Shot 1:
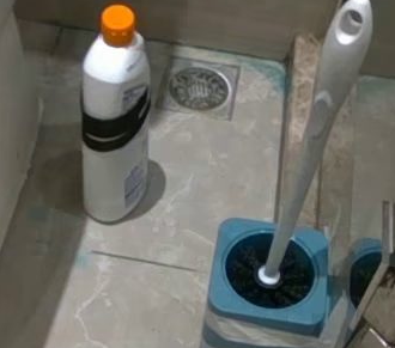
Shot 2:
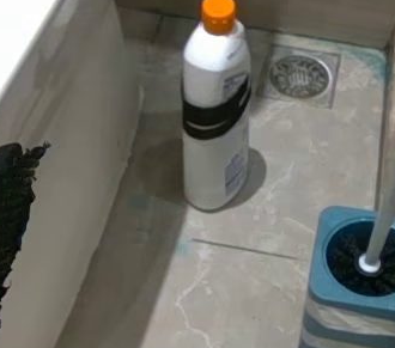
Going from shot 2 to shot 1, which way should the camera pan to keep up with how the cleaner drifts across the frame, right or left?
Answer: left
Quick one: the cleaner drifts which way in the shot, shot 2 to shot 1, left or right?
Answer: left
